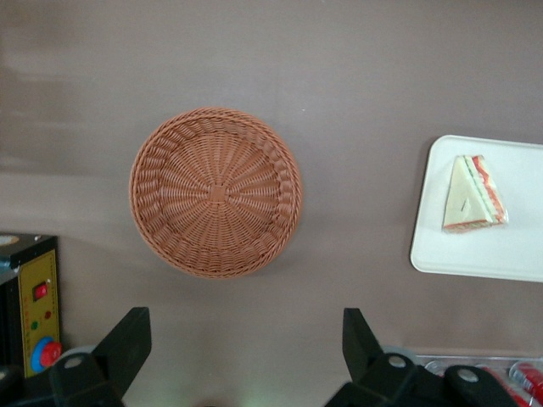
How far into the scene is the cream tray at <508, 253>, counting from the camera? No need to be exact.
It's about 65 cm away.

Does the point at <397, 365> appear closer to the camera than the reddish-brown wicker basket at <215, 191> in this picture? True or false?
True.

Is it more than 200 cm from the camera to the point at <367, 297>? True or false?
False.

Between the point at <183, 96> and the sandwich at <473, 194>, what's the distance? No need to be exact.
It's about 53 cm.

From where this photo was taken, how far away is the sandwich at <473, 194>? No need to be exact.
It's 56 cm away.

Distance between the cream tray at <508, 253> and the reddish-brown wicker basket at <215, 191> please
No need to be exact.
They're about 59 cm apart.

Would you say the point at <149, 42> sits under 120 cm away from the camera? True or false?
True.

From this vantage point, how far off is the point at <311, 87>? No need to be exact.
Looks like 58 cm.

